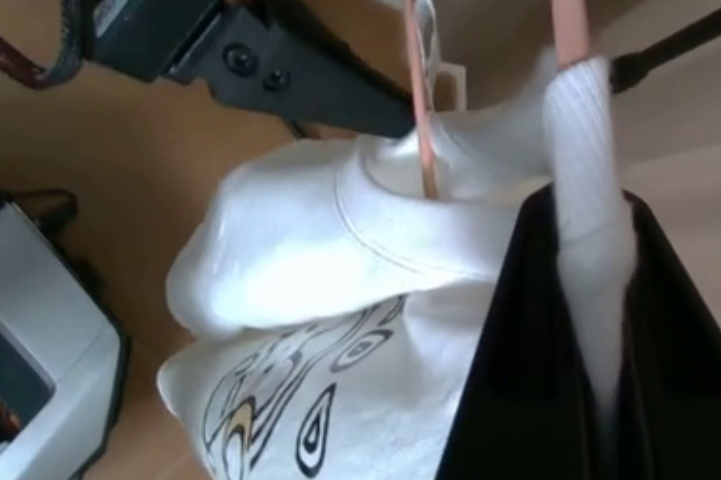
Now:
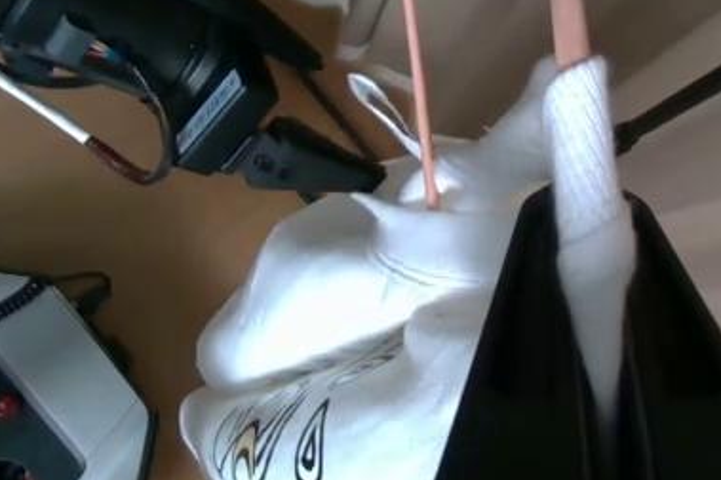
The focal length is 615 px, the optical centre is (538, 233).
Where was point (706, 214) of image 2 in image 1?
[707, 158]
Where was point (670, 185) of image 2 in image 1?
[671, 124]
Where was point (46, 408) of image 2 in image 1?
[10, 329]
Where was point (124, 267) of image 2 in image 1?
[93, 186]
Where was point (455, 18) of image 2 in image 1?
out of view
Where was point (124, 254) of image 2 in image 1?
[93, 171]
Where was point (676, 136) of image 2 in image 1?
[681, 73]
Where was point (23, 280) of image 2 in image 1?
out of view
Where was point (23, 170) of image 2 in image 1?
out of view
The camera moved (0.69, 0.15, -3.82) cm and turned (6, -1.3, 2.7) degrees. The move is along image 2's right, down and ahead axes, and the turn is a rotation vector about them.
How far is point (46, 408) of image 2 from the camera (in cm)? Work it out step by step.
Match in image 1: (10, 329)
Lens distortion: too large to triangulate
Depth ~ 80.2 cm
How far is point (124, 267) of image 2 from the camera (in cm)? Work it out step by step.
Match in image 1: (93, 186)
Lens distortion: too large to triangulate
Depth ~ 105.1 cm
